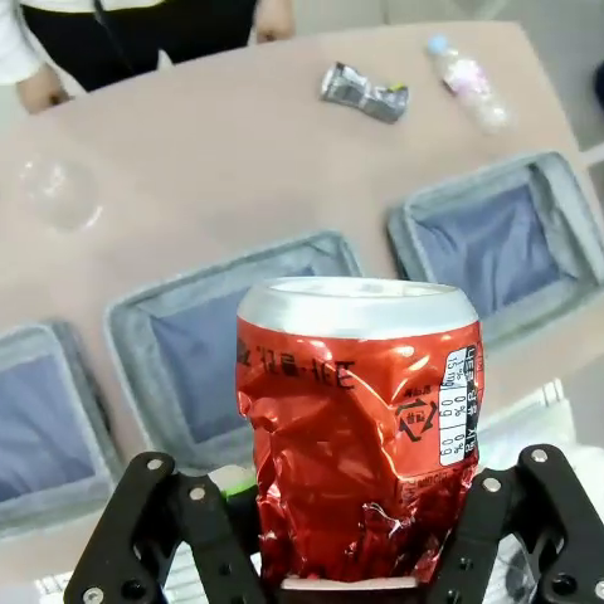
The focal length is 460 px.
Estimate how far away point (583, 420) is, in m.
1.665
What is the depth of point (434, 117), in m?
0.614
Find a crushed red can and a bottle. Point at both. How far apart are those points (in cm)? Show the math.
Crushed red can: pixel (360, 374), depth ≈ 9.1 cm
Bottle: pixel (458, 69), depth ≈ 57.9 cm
Gap across the image ≈ 40.8 cm
Depth gap = 57.9 - 9.1 = 48.8 cm
Distance = sqrt(gap across the image^2 + depth gap^2) = sqrt(40.8^2 + 48.8^2) = 63.6 cm
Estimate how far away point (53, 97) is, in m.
0.541
